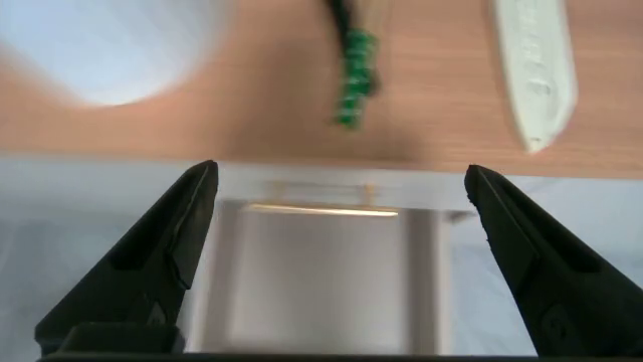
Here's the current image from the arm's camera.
Tell me the distance from the camera to the spot at pixel [399, 266]. Answer in a sentence.
The depth is 0.591m.
Which is nearer to the camera, would you say: the spot at pixel [419, 332] or the spot at pixel [360, 153]? Tell me briefly.
Going with the spot at pixel [360, 153].
In terms of distance to the camera, which is greater: the spot at pixel [234, 242] or the spot at pixel [215, 144]? Answer in a sentence.
The spot at pixel [234, 242], it's more distant.
What is the true 3D distance from the spot at pixel [234, 242] to the spot at pixel [623, 141]? Tell me briefly.
approx 0.531m
How far does the camera sit from the spot at pixel [623, 141]? Answer in a sentence.
I'd say 0.210m.
Distance of the spot at pixel [421, 16] from the lens? Tell me briefly.
0.244m from the camera.
